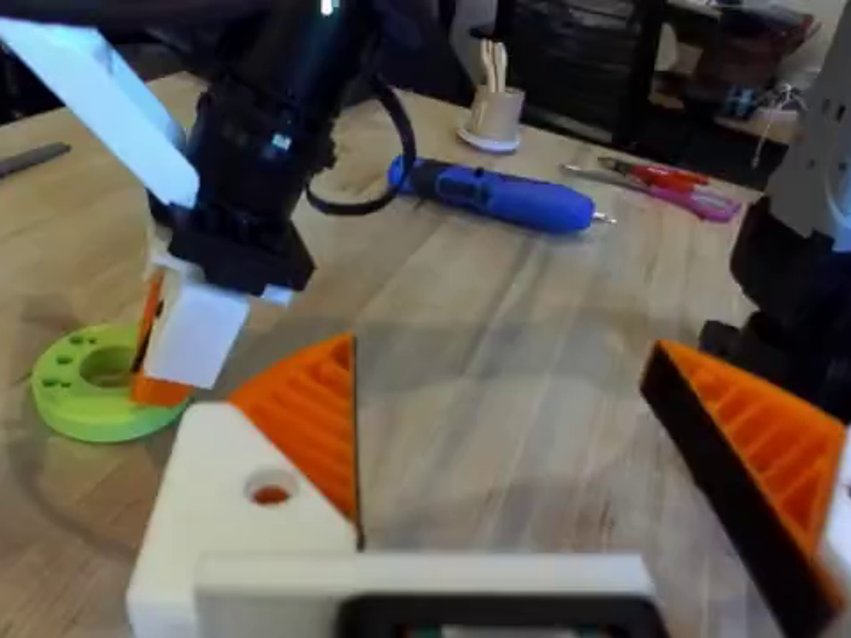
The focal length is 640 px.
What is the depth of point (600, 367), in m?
0.48
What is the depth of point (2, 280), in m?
0.46
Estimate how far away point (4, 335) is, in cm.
41.9
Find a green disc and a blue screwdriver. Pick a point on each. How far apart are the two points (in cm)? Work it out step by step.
Green disc: pixel (82, 371), depth ≈ 38.1 cm
Blue screwdriver: pixel (536, 204), depth ≈ 62.2 cm
Offset across the image ≈ 36.6 cm
Depth offset = 62.2 − 38.1 = 24.1 cm
Total distance = √(offset across the image² + depth offset²) = √(36.6² + 24.1²) = 43.8 cm
